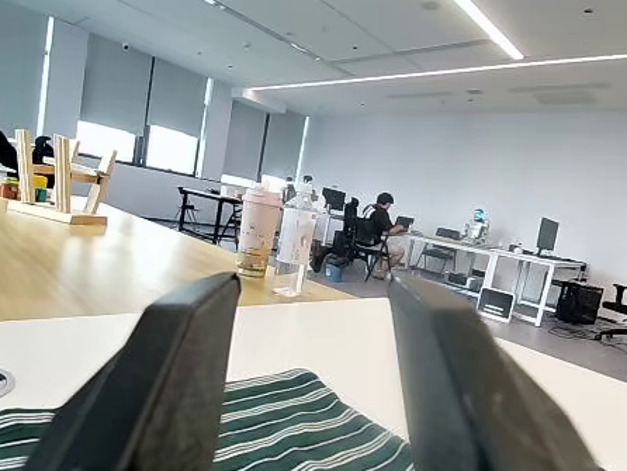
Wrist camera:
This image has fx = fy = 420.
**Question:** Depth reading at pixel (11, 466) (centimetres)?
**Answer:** 21.0

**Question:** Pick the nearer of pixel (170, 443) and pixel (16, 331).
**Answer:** pixel (170, 443)

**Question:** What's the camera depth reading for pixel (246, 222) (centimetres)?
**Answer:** 79.2

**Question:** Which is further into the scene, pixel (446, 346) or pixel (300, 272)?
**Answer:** pixel (300, 272)

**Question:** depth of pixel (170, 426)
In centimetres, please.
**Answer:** 6.1

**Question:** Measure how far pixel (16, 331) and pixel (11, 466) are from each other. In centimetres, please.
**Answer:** 17.0

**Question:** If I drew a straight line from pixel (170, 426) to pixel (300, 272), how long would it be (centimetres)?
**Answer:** 66.5

